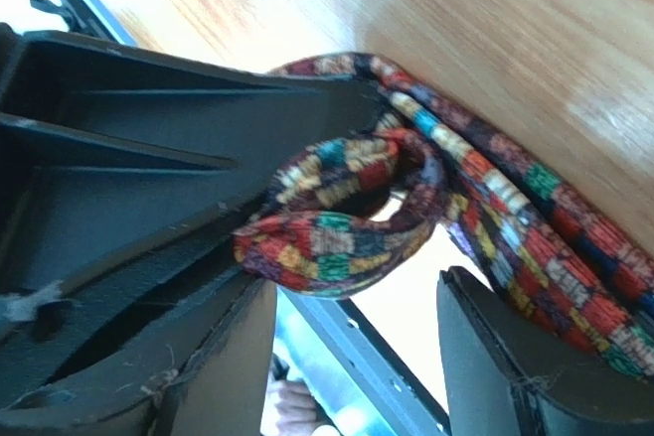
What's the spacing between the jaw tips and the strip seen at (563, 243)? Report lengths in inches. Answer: About 2.0 inches straight-line.
